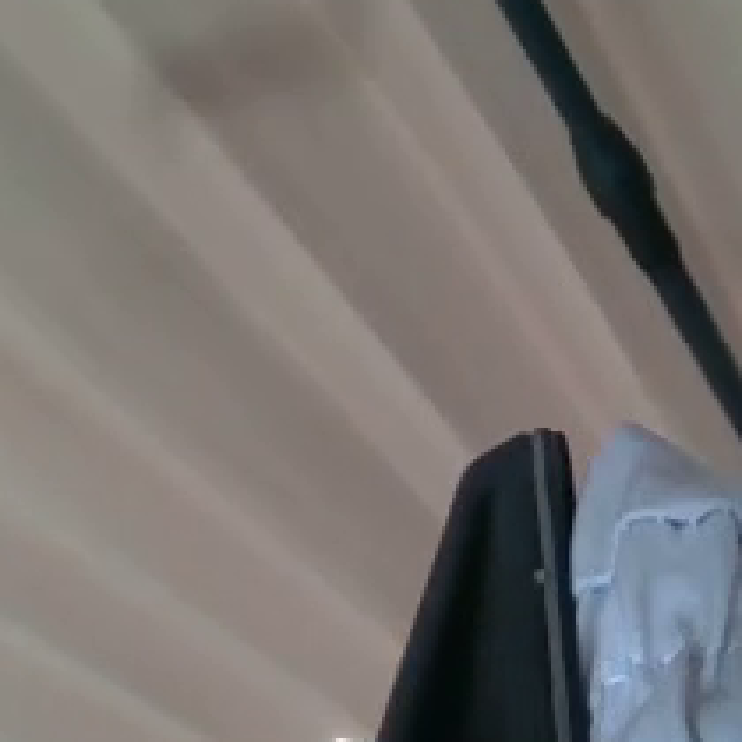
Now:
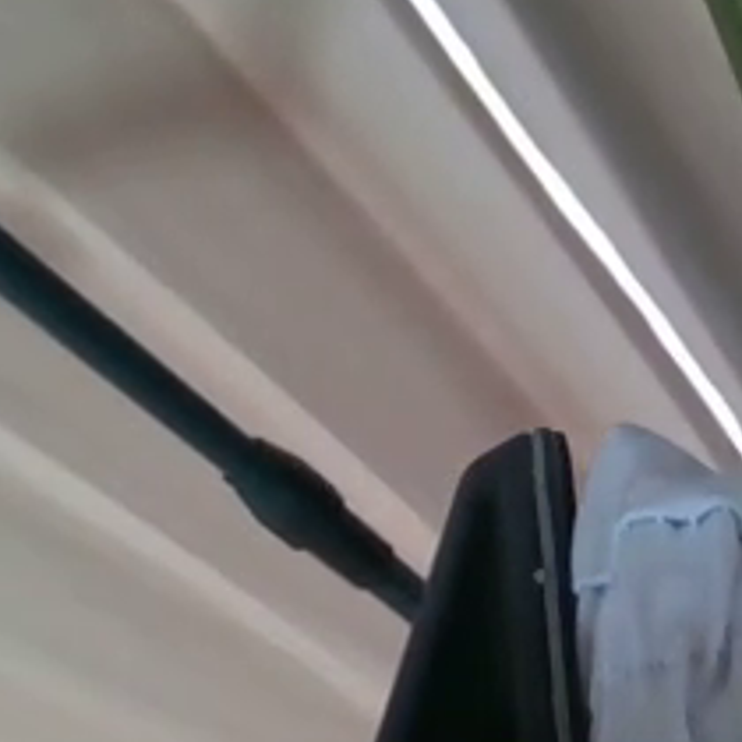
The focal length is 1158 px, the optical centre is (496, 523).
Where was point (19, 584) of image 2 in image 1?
[226, 411]
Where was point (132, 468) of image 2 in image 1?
[360, 285]
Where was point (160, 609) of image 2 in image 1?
[346, 448]
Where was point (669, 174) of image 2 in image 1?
out of view
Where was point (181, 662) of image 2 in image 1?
[350, 512]
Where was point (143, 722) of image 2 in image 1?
[298, 581]
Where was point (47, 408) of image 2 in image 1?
[302, 214]
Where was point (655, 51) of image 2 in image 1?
out of view
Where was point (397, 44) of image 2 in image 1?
out of view
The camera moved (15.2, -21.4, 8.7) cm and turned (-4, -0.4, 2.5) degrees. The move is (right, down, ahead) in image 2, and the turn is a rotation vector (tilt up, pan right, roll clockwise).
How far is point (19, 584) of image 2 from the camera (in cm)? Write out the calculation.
Same point in image 1: (226, 411)
Lens distortion: small
Without the rotation = (226, 411) rotated by (4, 0.4, -2.5) degrees = (226, 341)
Shift in y = 341 - 584 = -243 px
Pixels from centre = 341 - 523 = -182 px
Depth = (focal length × move down - pixels from centre × move ahead) / shift = (1158 × (-21.4) - (-182) × 8.7) / (-243) = (-24781.2 - (-1583.4)) / (-243) = -23197.8 / (-243) = 95.5 cm
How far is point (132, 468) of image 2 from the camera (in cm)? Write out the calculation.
Same point in image 1: (360, 285)
Lens distortion: small
Without the rotation = (360, 285) rotated by (4, 0.4, -2.5) degrees = (354, 206)
Shift in y = 206 - 468 = -262 px
Pixels from centre = 206 - 523 = -317 px
Depth = (focal length × move down - pixels from centre × move ahead) / shift = (1158 × (-21.4) - (-317) × 8.7) / (-262) = (-24781.2 - (-2757.9)) / (-262) = -22023.3 / (-262) = 84.1 cm
